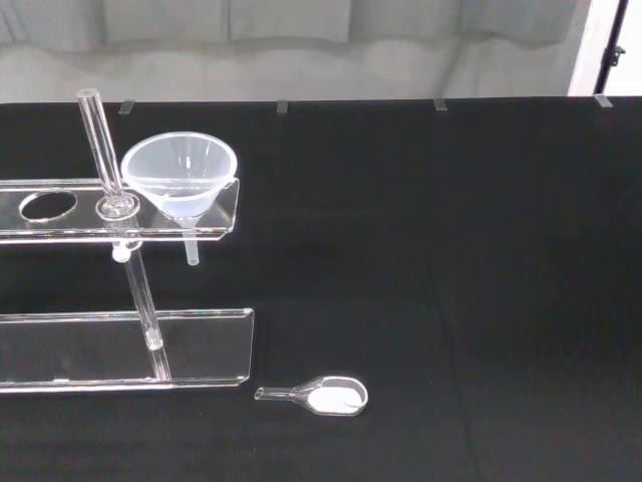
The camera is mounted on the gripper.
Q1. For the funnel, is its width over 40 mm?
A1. yes

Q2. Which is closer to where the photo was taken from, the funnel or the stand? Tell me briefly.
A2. The funnel sits closer.

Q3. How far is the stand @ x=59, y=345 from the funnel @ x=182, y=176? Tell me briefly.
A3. Around 254 mm, point to point.

